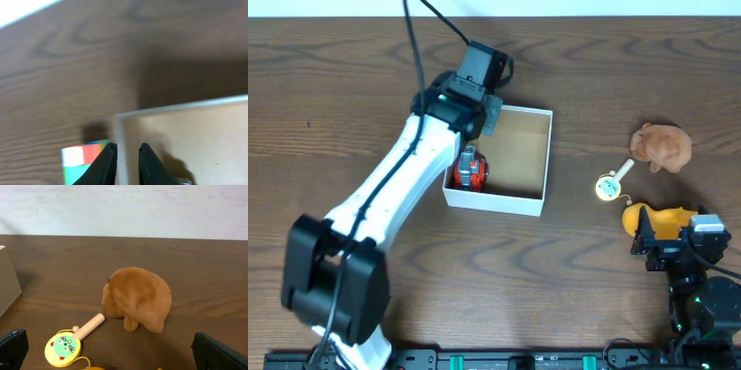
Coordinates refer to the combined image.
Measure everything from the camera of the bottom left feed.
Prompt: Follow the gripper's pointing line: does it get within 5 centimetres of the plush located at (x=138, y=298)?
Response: No

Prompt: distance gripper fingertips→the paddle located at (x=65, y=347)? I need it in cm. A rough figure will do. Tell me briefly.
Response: 17 centimetres, roughly.

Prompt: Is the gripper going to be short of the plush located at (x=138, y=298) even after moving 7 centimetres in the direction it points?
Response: Yes

